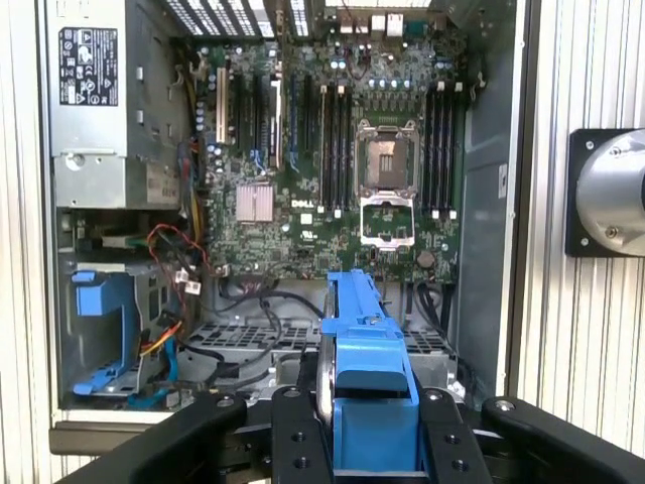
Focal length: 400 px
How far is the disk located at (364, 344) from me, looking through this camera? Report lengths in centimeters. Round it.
Around 11 centimeters
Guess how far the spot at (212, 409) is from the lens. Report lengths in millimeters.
Around 106 millimeters
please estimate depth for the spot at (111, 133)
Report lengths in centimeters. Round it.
Around 34 centimeters
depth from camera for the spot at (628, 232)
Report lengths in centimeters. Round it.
Around 45 centimeters
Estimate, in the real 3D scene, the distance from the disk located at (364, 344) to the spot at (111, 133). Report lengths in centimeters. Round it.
Around 32 centimeters
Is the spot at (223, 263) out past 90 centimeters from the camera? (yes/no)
No
